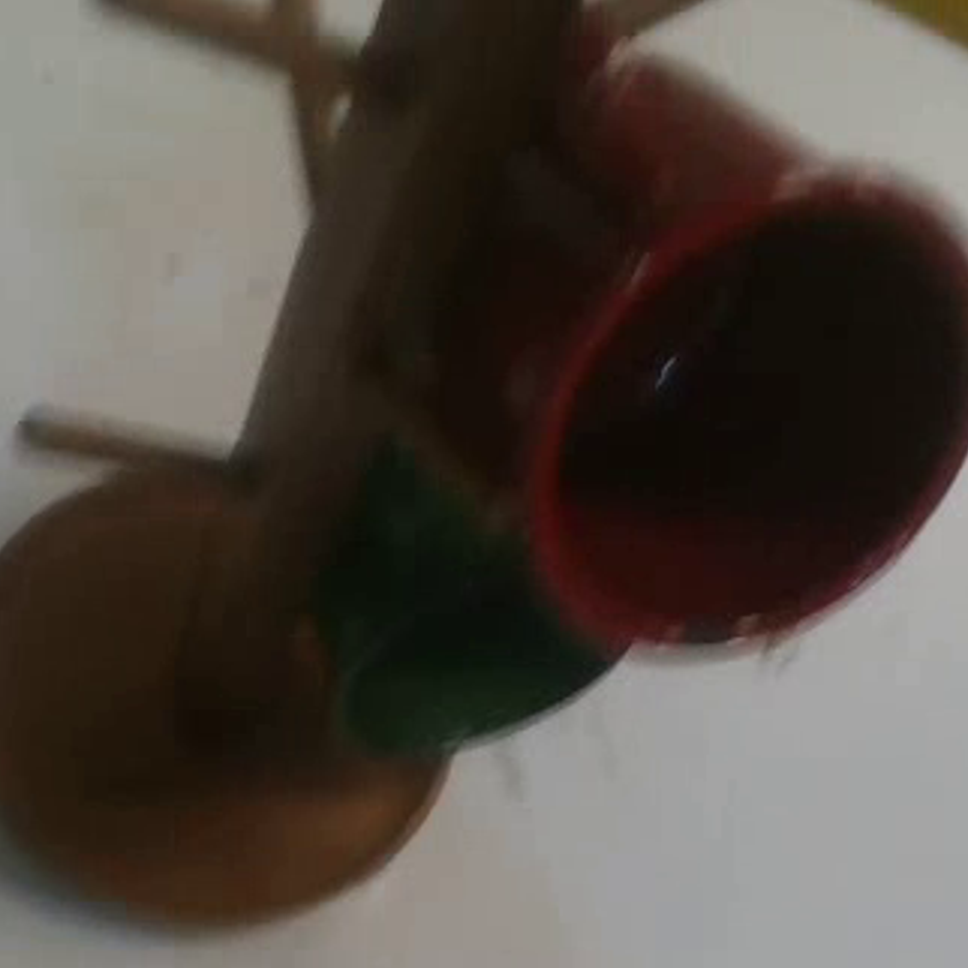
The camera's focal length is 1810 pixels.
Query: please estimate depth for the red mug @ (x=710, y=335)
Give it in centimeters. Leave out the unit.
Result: 42.3
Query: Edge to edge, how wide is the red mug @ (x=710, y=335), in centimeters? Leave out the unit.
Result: 10.9
